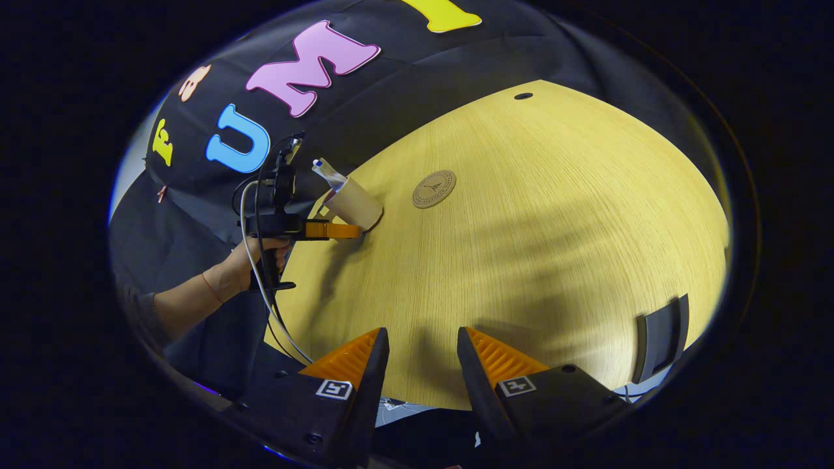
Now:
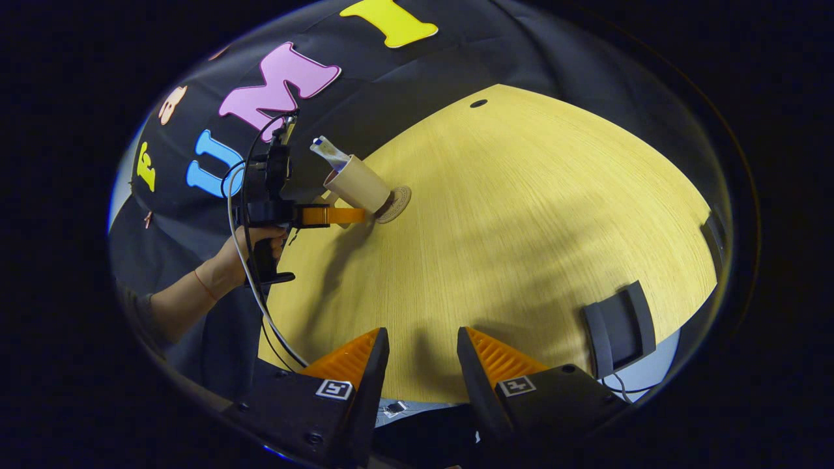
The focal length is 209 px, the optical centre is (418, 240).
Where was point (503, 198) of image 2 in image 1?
[559, 192]
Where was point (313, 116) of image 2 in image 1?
[347, 93]
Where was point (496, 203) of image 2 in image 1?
[551, 196]
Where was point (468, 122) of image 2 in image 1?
[509, 112]
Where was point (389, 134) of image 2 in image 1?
[425, 117]
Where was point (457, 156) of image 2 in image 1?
[504, 144]
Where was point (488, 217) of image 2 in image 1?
[544, 210]
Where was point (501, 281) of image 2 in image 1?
[557, 278]
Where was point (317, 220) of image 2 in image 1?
moved
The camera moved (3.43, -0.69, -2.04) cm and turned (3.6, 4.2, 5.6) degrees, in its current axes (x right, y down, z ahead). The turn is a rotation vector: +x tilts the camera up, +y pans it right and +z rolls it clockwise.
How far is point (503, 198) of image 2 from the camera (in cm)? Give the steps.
In image 1: (559, 192)
Lens distortion: too large to triangulate
Estimated depth: about 21.3 cm
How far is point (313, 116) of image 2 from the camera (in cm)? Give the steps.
In image 1: (347, 93)
Lens distortion: too large to triangulate
Estimated depth: about 47.3 cm
